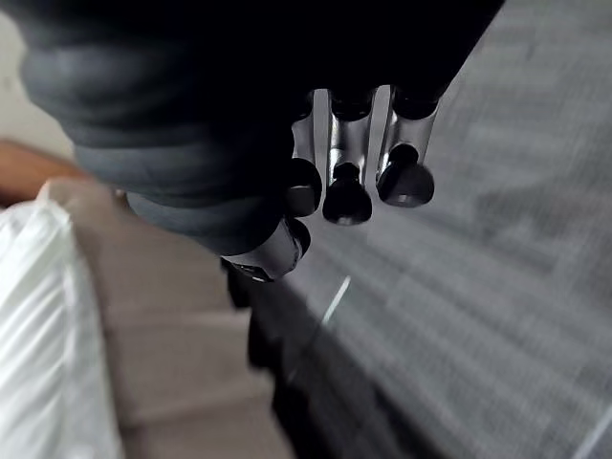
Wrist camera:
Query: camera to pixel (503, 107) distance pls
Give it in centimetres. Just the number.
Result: 54.7
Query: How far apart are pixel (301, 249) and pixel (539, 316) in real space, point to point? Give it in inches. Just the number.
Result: 20.4
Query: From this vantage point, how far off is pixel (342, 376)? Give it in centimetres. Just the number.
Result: 67.9
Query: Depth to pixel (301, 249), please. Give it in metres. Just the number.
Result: 0.117
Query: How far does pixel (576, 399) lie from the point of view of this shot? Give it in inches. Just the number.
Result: 15.9
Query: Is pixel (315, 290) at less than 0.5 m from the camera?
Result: No
